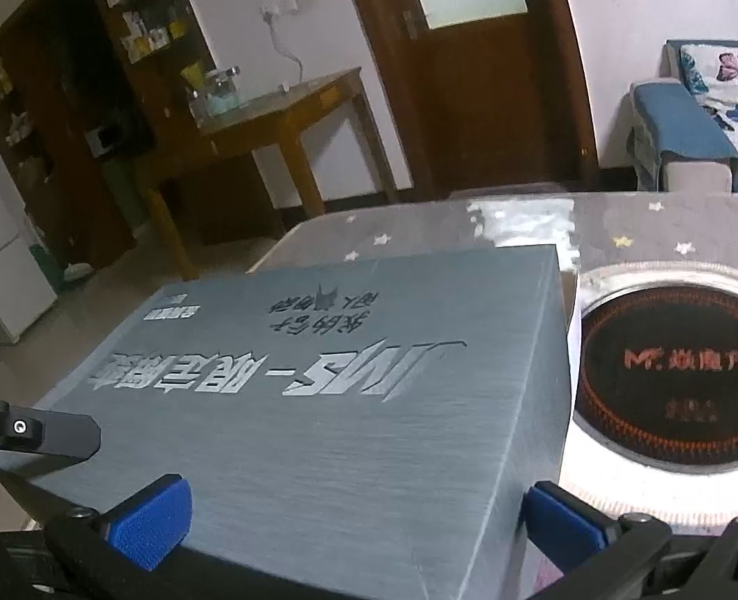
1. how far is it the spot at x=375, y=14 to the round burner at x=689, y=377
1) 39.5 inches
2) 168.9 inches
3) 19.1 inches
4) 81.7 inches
4) 81.7 inches
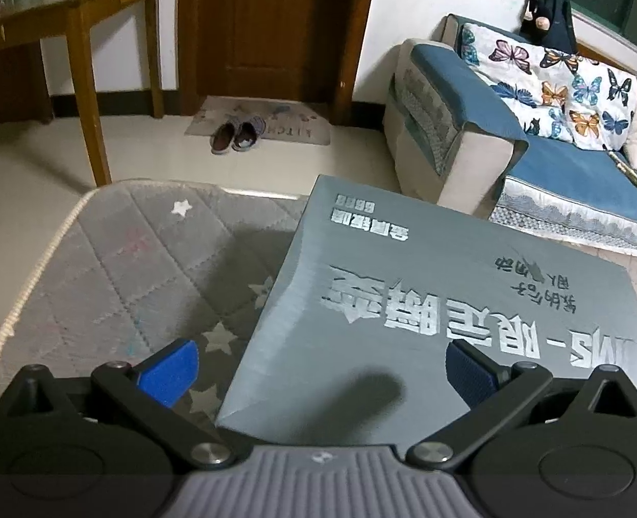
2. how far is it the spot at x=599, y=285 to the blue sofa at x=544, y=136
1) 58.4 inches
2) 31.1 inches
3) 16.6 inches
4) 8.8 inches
1) 58.4 inches
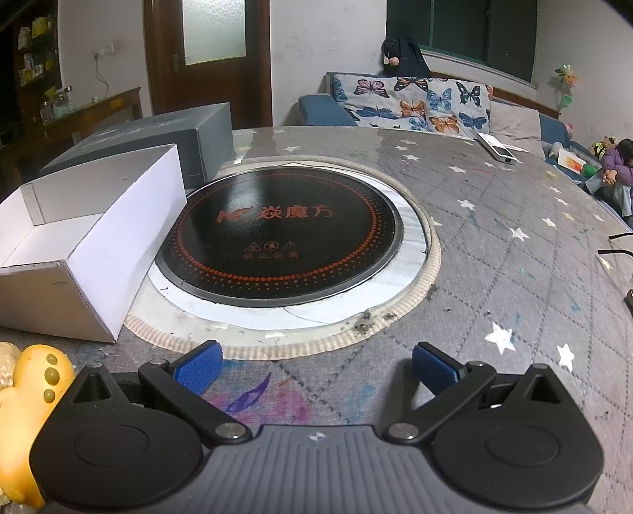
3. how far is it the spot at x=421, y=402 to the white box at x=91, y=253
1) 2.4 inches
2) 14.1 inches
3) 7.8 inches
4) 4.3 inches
3) 7.8 inches
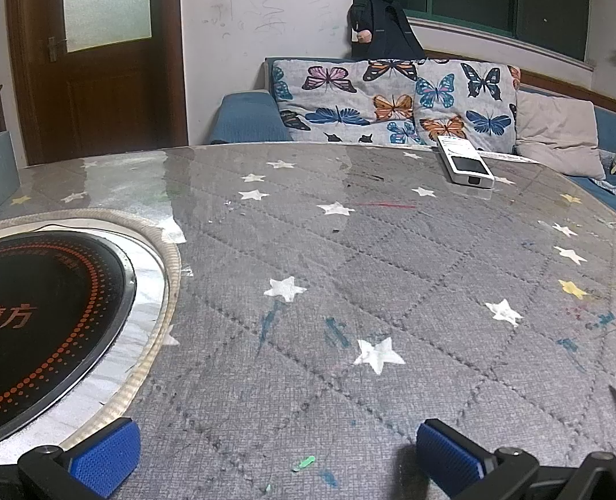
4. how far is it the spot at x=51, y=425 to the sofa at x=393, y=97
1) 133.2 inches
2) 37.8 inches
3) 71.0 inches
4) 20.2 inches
3) 71.0 inches
